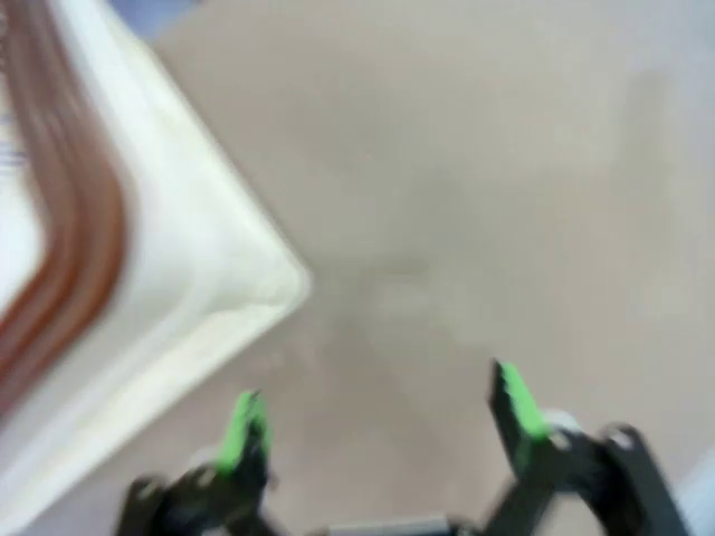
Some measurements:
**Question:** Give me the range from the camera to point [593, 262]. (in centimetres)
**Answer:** 25.7 cm.

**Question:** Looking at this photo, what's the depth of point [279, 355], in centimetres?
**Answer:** 25.7 cm.

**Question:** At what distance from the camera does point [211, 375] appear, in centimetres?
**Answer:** 25.7 cm.

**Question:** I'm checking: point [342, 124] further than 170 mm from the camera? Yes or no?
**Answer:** Yes.

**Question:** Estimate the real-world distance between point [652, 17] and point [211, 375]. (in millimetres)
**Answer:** 514 mm.

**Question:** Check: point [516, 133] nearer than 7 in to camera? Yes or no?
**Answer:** No.

